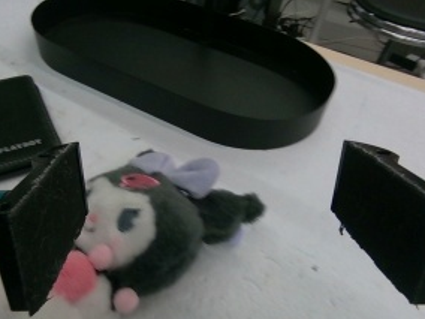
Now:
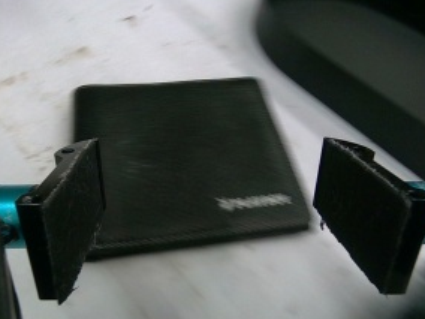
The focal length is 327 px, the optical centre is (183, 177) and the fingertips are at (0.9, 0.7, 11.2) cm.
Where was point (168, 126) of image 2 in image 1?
out of view
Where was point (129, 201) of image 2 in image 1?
out of view
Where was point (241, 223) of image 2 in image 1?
[2, 162]
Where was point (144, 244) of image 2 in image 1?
out of view
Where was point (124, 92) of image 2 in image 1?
out of view
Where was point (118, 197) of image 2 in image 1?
out of view
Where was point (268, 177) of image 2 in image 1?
[30, 132]
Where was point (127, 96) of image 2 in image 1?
out of view
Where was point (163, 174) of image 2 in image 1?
out of view
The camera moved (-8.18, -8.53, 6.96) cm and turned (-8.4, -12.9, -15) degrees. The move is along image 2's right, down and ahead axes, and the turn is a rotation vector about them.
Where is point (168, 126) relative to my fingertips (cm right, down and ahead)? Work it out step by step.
In image 1: out of view, so can't triangulate
Depth by eye ≈ 17.6 cm
Right of the camera = (x − centre x) × depth / focal length = (168 − 183) × 17.6 / 327 = -0.8 cm
Down from the camera = (y − centre y) × depth / focal length = (126 − 177) × 17.6 / 327 = -2.7 cm
Offset = (right, down, depth) − fingertips = (-0.8, -2.7, 17.6) − (0.9, 0.7, 11.2) = (-1.7, -3.4, 6.4) cm
Is that point where the fingertips would close? no
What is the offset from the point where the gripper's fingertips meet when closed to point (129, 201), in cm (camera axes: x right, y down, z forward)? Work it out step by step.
In image 1: out of view, so can't triangulate
Depth by eye ≈ 15.2 cm
Right of the camera = (x − centre x) × depth / focal length = (129 − 183) × 15.2 / 327 = -2.5 cm
Down from the camera = (y − centre y) × depth / focal length = (201 − 177) × 15.2 / 327 = 1.1 cm
Offset = (right, down, depth) − fingertips = (-2.5, 1.1, 15.2) − (0.9, 0.7, 11.2) = (-3.4, 0.4, 4.0) cm
Is that point where the fingertips would close? no
